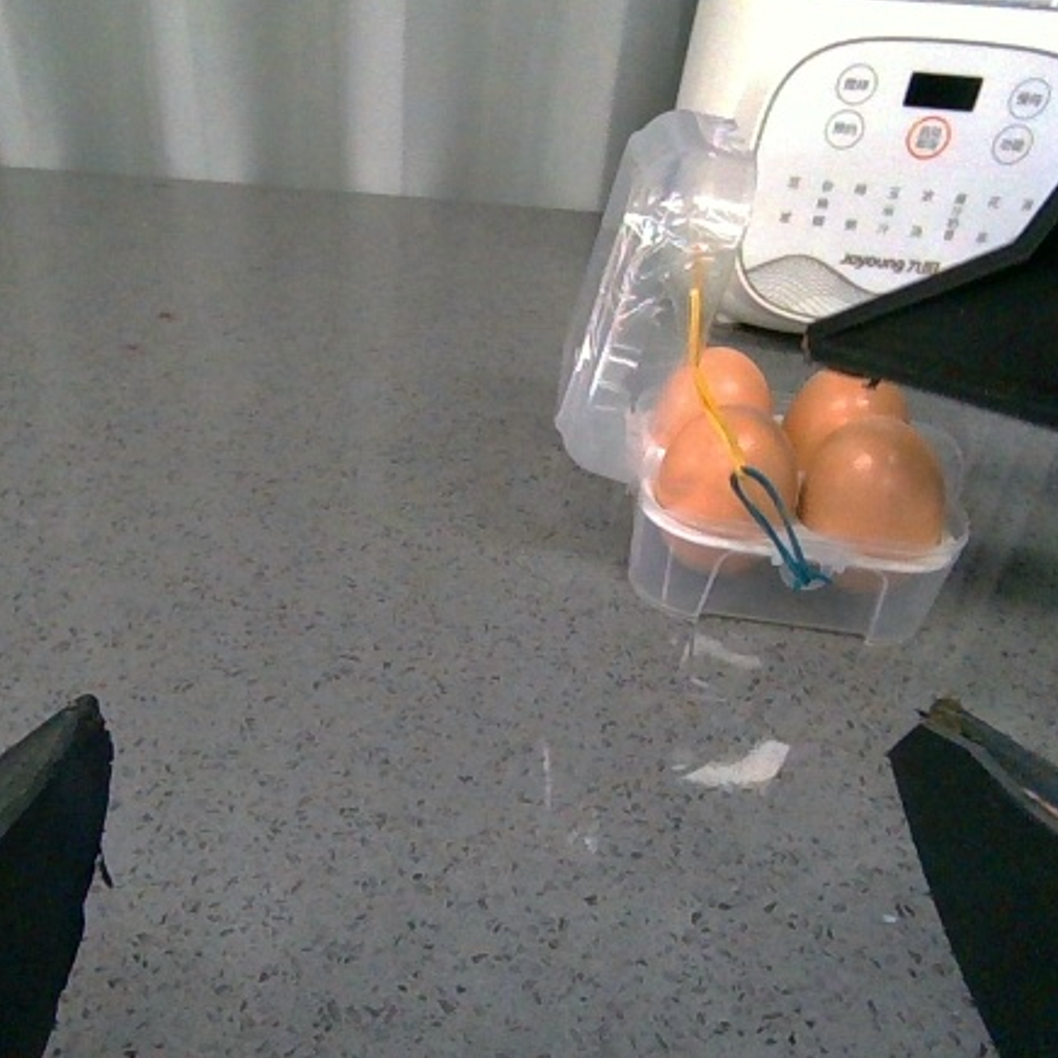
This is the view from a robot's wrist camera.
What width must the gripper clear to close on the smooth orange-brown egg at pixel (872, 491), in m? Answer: 0.039 m wide.
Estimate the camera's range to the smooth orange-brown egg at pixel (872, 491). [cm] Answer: Estimated at 28.3 cm.
